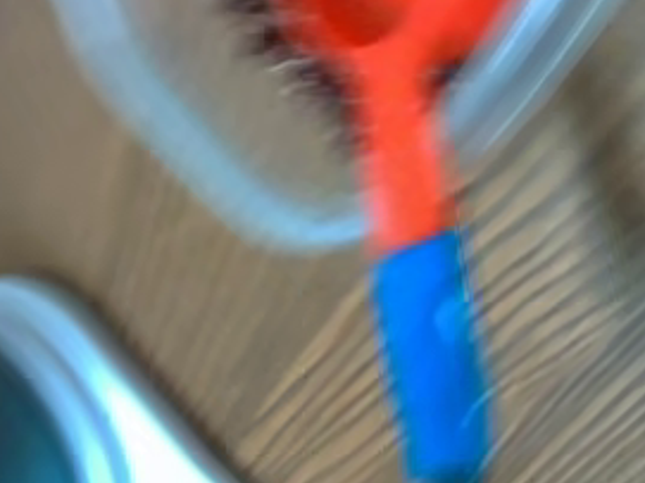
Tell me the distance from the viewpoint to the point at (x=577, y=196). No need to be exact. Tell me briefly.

Maybe 0.22 metres.

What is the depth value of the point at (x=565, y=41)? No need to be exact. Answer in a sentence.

I'd estimate 0.14 metres.

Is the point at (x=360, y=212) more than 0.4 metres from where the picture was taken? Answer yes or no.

No

